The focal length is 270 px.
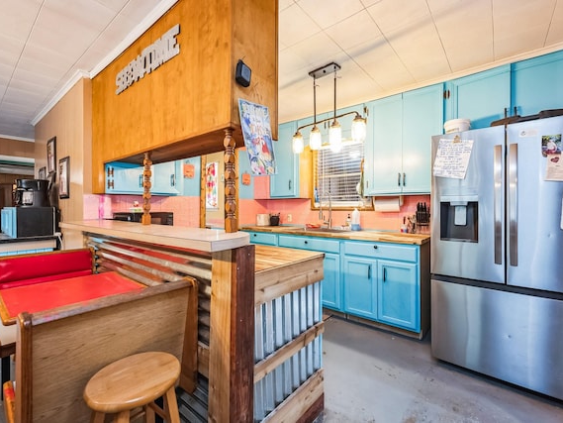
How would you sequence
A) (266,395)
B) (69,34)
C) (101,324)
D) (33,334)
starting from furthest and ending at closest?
1. (69,34)
2. (266,395)
3. (101,324)
4. (33,334)

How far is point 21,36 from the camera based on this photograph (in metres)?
2.19

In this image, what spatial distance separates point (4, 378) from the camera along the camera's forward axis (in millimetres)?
1792

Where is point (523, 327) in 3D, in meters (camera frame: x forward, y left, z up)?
(1.78, -1.66, -0.79)

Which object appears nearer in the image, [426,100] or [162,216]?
[426,100]

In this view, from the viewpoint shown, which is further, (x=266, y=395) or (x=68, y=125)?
(x=68, y=125)

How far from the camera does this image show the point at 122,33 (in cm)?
214

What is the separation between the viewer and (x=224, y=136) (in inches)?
61.9

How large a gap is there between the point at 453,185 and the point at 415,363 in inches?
57.8

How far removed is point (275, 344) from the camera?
4.49ft

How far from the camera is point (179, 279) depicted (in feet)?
4.48

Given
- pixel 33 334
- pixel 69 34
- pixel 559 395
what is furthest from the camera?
pixel 69 34

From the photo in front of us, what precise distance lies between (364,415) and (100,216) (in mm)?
2945

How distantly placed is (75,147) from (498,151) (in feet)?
12.4

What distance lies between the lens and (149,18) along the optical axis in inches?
75.3

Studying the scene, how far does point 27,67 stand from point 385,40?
3.23m

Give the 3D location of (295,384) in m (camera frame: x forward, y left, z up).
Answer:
(1.49, -0.08, -0.94)

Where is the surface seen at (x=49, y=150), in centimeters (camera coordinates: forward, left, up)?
(364, 293, 78)

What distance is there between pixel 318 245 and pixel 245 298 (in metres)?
2.10

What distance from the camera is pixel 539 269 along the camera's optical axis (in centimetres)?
172

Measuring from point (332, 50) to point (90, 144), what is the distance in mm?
2423

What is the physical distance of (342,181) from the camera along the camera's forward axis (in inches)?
147

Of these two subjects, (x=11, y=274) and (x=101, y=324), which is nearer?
(x=101, y=324)
